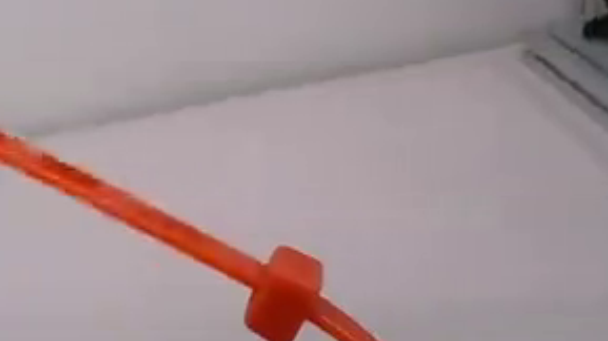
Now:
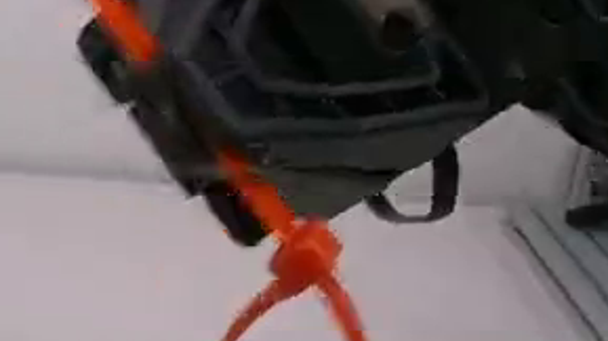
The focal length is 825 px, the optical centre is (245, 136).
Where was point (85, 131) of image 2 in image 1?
[87, 80]
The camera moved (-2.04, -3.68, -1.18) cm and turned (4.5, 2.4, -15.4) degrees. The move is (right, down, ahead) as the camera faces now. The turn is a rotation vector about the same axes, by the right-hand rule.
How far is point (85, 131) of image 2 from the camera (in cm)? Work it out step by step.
Same point in image 1: (87, 80)
Lens distortion: small
Corrected for the turn = (87, 80) rotated by (-4.5, -2.4, 15.4) degrees = (64, 99)
Parallax in y = 99 - 131 = -32 px
Pixels from centre = 99 - 136 = -37 px
Depth = (focal length * move down - pixels from centre * move ahead) / parallax = (825 * (-3.68) - (-37) * (-1.18)) / (-32) = (-3036 - 43.66) / (-32) = -3079.66 / (-32) = 96.2 cm
